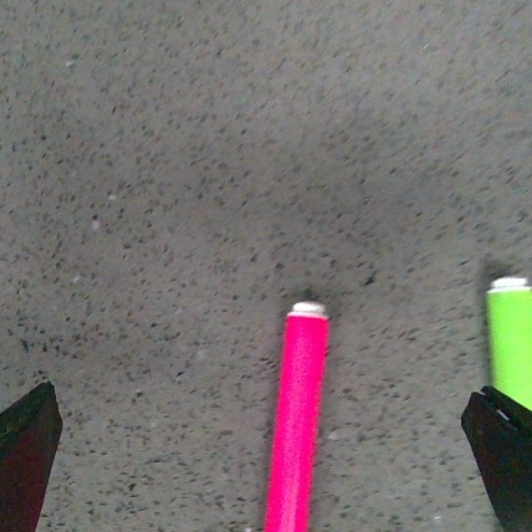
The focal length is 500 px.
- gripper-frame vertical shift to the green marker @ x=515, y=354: down by 1.4 inches
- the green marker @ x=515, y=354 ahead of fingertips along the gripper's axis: 2.4 inches
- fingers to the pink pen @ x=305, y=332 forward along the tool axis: 2.8 inches
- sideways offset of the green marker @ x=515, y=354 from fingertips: right by 3.8 inches
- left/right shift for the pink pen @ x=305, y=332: right by 1.0 inches
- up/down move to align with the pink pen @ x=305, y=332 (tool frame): down by 1.3 inches
